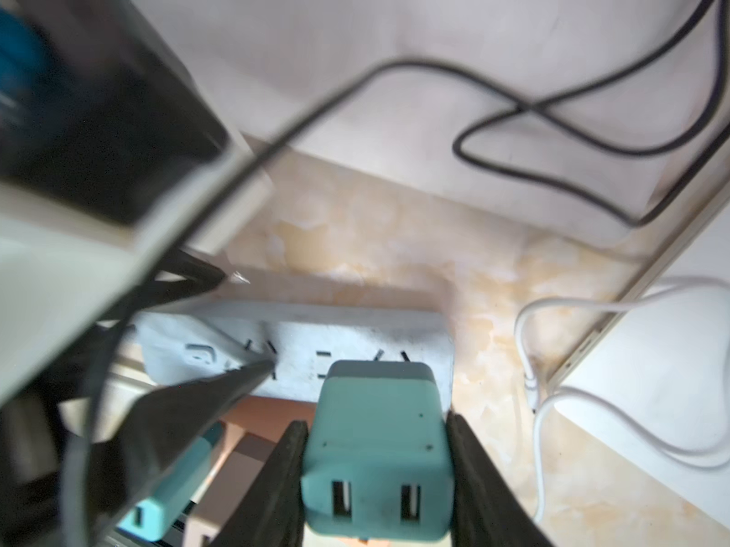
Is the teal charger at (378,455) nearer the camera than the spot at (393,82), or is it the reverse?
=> the teal charger at (378,455)
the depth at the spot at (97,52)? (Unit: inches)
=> 2.2 inches
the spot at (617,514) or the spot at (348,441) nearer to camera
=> the spot at (348,441)
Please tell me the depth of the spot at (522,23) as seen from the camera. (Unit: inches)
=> 4.7 inches
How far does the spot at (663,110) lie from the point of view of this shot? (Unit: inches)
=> 4.7 inches
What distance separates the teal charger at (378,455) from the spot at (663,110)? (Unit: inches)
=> 6.5 inches
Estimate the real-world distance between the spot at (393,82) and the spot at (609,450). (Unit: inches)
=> 8.6 inches
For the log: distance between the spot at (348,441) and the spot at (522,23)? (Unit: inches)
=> 6.1 inches
